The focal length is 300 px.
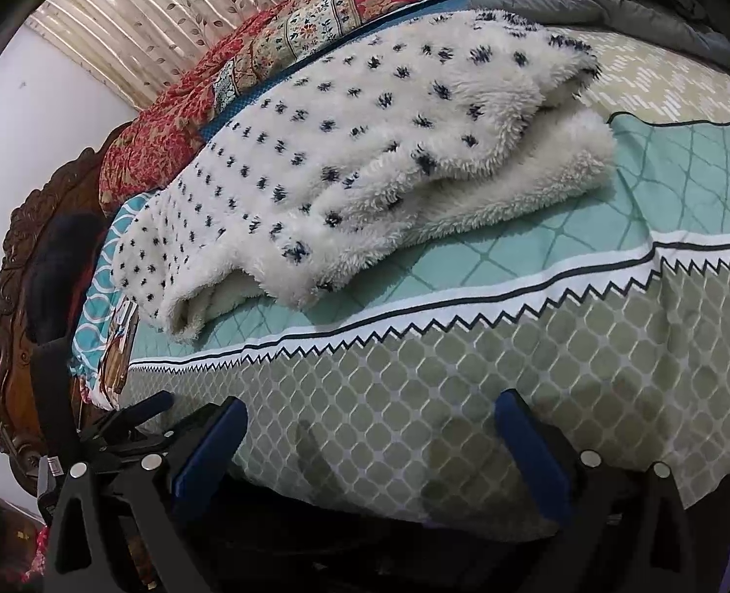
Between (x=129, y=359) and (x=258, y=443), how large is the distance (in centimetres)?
41.9

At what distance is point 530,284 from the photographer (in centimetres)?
11.1

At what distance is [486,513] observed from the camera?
0.286ft

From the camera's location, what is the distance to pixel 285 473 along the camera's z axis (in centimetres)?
14.2

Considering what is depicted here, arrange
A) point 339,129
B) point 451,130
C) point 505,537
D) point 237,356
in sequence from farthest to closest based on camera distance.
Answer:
point 237,356 → point 339,129 → point 451,130 → point 505,537

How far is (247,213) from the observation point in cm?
16.7

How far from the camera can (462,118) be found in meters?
0.109

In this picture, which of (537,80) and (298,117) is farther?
(298,117)

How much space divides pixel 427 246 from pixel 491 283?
3.9 centimetres

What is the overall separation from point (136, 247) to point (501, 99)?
1.200ft

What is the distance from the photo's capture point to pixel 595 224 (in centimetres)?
9.8

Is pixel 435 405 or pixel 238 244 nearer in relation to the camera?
pixel 435 405

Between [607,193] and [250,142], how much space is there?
0.673ft

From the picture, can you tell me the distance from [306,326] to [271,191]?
0.264 ft

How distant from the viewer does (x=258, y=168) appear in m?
0.164

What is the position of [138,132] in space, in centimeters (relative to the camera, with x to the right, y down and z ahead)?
(-88.9, -66.2, 80.1)

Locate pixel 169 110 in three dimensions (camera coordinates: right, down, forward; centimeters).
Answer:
(-75.4, -72.9, 81.4)

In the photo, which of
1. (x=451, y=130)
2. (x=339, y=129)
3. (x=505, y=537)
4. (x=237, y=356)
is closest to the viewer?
(x=505, y=537)

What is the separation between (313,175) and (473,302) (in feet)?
0.320

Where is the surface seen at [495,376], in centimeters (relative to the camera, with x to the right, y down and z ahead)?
(5.1, 3.1, 10.6)

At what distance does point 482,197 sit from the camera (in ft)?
0.386

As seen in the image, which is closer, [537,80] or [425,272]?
[537,80]

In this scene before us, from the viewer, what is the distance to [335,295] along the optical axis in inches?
6.65
